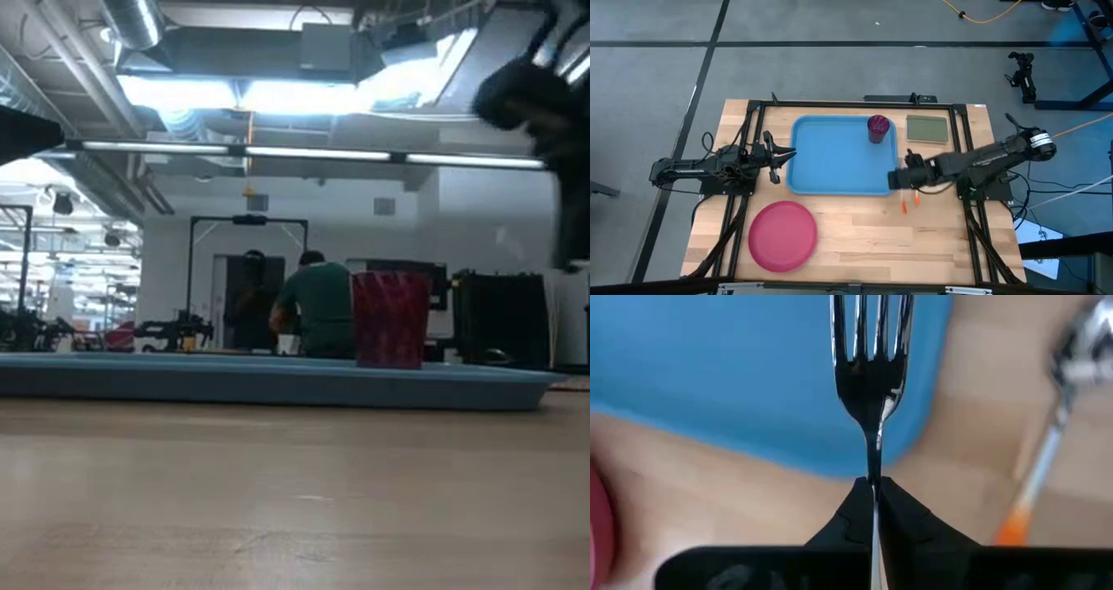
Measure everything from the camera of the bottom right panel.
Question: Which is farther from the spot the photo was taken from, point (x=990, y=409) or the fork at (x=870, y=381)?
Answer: I think point (x=990, y=409).

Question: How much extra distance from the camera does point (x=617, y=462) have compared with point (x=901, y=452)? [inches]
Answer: Looks like 4.6 inches.

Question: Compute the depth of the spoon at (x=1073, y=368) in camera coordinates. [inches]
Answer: The spoon at (x=1073, y=368) sits about 6.2 inches away.

